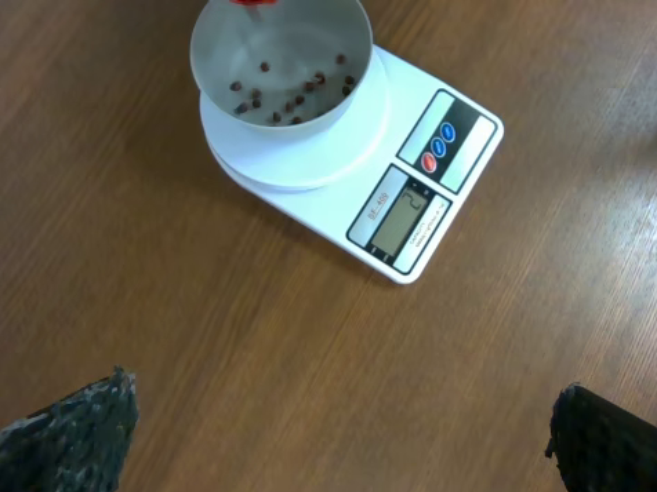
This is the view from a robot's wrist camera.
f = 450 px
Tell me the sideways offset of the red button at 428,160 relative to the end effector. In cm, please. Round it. right 6 cm
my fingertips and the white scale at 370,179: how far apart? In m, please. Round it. 0.26 m
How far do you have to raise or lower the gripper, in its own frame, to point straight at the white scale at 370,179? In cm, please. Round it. down 3 cm
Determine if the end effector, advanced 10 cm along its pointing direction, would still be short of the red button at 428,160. yep
